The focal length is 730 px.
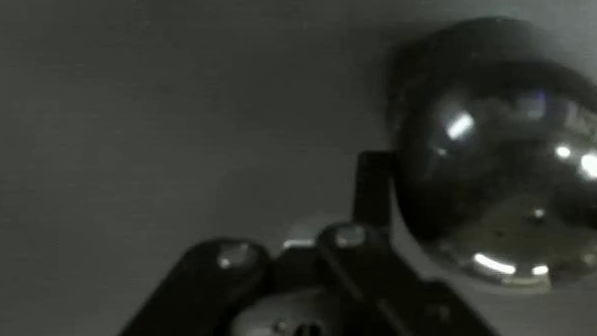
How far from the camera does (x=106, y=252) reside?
0.682 feet

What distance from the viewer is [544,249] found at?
0.141 m

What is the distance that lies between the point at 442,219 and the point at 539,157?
23 mm

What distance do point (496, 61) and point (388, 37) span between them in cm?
3.6

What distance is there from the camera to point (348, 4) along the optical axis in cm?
17.4

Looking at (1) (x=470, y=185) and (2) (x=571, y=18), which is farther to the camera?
(2) (x=571, y=18)

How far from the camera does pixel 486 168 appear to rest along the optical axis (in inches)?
5.48

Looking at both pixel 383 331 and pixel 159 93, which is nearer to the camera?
pixel 383 331

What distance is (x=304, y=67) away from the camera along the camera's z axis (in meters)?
0.182

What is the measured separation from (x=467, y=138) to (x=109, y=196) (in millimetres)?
102

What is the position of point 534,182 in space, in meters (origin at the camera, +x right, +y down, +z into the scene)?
(0.045, 0.003, 0.137)

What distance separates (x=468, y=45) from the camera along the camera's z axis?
16.0 cm

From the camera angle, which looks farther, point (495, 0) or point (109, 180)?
point (109, 180)

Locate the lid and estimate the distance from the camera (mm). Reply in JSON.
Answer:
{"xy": [518, 150], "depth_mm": 137}

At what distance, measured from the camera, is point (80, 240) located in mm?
207

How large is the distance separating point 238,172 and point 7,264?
0.068m

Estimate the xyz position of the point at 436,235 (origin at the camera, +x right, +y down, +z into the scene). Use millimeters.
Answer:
(28, 14, 149)

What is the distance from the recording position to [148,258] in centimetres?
20.8
